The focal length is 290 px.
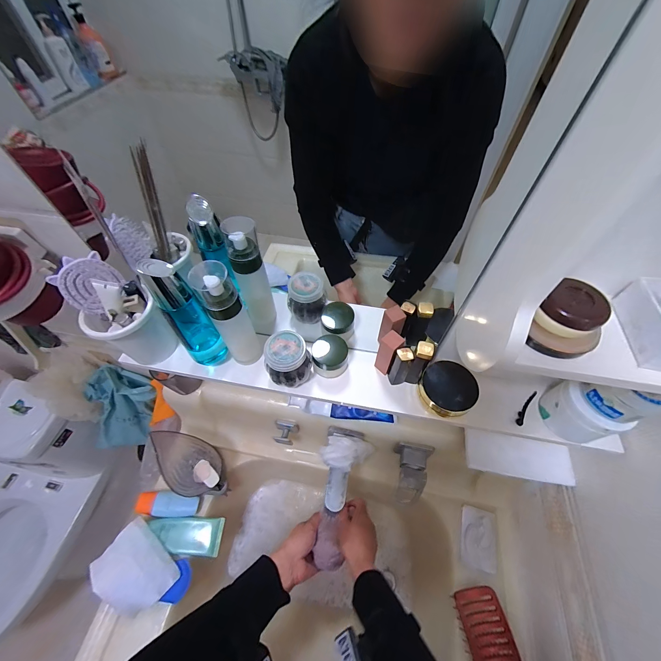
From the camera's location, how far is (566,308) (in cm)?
21.3

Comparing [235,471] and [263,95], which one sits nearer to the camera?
[235,471]

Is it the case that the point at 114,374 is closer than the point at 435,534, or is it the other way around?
the point at 435,534

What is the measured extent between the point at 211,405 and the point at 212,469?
4.95 inches

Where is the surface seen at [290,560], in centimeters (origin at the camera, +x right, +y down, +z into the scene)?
(-6.4, 36.2, 45.4)

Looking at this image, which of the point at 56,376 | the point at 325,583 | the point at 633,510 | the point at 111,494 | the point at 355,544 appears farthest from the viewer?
the point at 111,494

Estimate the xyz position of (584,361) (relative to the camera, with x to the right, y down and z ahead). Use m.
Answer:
(0.201, 0.024, 0.228)

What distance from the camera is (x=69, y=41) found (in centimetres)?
135.3

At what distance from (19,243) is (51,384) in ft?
1.60

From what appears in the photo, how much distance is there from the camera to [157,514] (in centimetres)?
54.1

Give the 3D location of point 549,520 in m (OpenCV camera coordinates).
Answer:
(0.360, 0.313, 0.474)

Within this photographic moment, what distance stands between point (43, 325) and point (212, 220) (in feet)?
1.73

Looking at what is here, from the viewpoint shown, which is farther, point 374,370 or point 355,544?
point 355,544

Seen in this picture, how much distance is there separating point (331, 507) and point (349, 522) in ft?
0.34

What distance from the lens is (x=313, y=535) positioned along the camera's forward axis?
0.50 metres

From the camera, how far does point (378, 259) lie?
98.8cm

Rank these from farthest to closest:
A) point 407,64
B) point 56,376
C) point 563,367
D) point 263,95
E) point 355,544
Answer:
point 263,95
point 56,376
point 355,544
point 407,64
point 563,367

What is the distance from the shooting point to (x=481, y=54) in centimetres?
47.8

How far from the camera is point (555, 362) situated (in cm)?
23.1

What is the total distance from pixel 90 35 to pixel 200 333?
2073 millimetres

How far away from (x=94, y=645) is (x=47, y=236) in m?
0.63

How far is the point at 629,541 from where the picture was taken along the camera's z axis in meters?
0.34

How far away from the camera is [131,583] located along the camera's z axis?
48.4 cm
